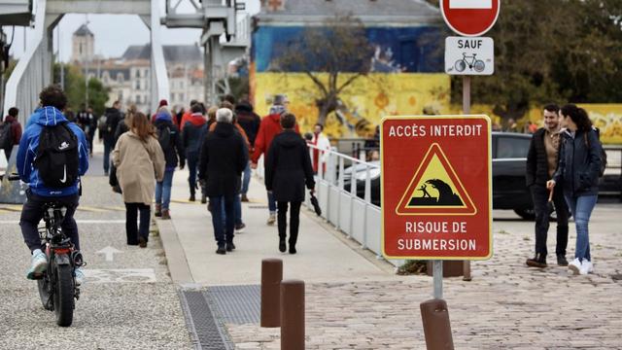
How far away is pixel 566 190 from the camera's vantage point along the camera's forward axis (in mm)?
13211

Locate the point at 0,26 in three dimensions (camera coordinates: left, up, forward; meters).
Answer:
(8.31, 3.96, 35.78)

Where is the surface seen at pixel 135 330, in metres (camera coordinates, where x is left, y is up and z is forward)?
(1.25, -1.11, 9.55)

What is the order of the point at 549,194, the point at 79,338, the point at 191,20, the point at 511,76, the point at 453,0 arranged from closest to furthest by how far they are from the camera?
the point at 79,338 → the point at 453,0 → the point at 549,194 → the point at 191,20 → the point at 511,76

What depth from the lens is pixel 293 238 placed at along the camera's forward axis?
48.1 ft

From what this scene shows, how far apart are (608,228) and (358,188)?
3.90 meters

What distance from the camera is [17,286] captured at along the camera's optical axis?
1198 centimetres

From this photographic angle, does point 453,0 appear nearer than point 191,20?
Yes

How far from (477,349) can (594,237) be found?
9.34 metres

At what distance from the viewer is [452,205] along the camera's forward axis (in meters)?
7.42

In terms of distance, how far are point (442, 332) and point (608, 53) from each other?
59161 millimetres

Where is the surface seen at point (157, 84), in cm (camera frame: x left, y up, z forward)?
(416, 247, 3638)

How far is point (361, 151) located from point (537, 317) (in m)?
25.3

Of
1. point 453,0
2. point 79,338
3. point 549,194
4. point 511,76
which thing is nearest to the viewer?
point 79,338

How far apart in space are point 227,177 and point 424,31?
2232 inches

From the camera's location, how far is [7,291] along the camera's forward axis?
11641 mm

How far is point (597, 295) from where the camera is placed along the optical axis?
37.4 feet

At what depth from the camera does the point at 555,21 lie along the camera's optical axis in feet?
203

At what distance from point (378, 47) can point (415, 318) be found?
200 ft

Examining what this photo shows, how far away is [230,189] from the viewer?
14.9 meters

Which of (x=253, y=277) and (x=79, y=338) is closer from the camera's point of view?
(x=79, y=338)

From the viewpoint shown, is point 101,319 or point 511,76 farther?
point 511,76

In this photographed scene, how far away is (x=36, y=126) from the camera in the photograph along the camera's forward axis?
10047mm
